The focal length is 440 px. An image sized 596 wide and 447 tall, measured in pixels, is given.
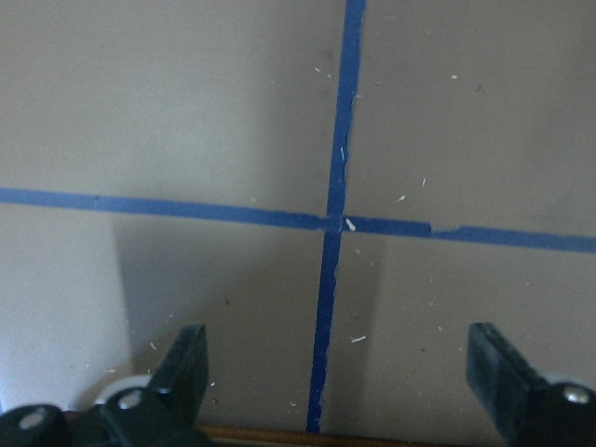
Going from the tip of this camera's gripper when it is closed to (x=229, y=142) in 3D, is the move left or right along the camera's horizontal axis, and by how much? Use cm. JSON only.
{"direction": "left", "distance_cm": 5.3}

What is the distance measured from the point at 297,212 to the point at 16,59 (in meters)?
0.17

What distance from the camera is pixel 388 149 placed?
0.23 m

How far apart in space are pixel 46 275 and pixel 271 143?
0.17 m

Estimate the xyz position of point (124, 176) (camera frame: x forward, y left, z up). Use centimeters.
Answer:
(25.3, 10.5, 2.7)

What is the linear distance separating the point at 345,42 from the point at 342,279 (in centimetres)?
13.3

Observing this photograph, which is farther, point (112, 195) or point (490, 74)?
point (112, 195)

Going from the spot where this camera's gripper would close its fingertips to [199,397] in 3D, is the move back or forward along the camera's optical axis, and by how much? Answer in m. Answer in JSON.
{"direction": "back", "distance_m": 0.024}

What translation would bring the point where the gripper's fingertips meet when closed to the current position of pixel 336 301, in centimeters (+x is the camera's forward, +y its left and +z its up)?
(11.0, -0.8, -1.0)

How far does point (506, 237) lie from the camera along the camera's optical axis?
0.806 ft

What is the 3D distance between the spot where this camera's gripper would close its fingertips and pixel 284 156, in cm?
11.3

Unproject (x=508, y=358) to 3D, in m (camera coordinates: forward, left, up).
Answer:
(0.116, -0.054, -0.036)

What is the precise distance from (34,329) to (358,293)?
0.22 metres

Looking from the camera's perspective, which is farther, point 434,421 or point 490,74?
point 434,421

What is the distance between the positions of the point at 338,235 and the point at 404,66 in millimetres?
98

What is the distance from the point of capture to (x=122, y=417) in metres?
0.09

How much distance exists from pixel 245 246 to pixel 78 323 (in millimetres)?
131

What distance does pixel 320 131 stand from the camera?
23.4cm

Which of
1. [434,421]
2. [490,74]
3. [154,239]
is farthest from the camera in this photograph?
[434,421]

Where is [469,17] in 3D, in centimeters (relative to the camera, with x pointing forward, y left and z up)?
(20.9, -7.9, 9.9)

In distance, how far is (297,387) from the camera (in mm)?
294

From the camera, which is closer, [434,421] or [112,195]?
[112,195]

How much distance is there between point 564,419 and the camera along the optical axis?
0.09m

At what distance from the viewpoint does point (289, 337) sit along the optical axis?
0.28 metres

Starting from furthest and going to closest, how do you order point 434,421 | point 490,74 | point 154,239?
point 434,421
point 154,239
point 490,74

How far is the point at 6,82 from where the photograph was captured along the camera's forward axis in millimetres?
240

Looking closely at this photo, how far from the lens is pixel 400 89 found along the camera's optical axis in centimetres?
22.3
